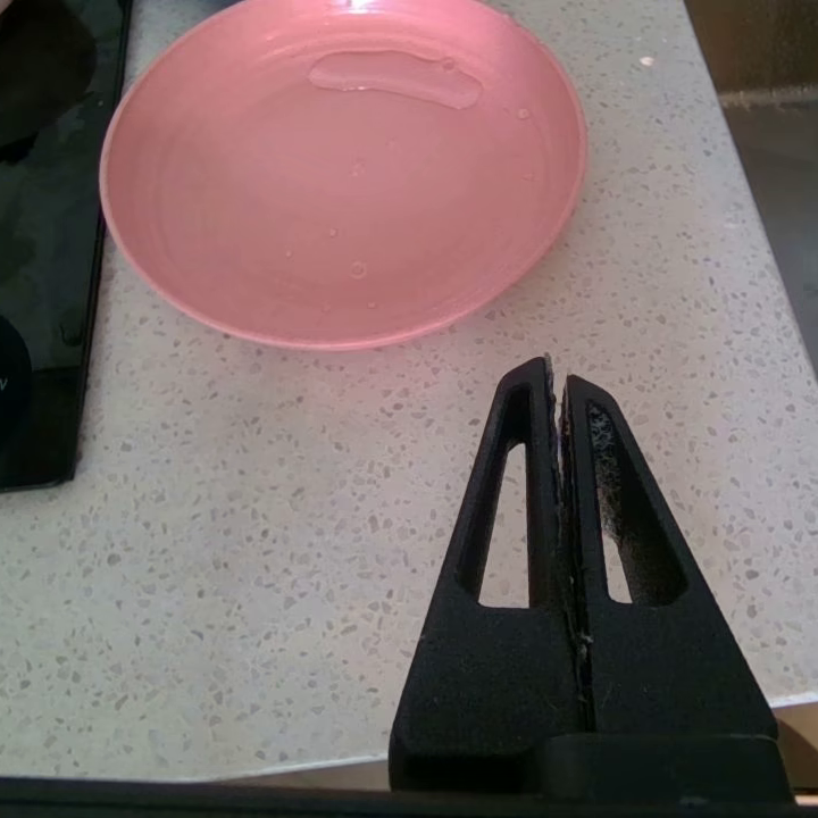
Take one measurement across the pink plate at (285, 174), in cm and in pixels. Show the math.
Physical size ≈ 20.3 cm
Endpoints: (101, 174), (582, 174)
Size in pixels = 582 - 101 = 481 px
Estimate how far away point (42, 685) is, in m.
0.245
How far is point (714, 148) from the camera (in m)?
0.351
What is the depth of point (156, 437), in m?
0.283
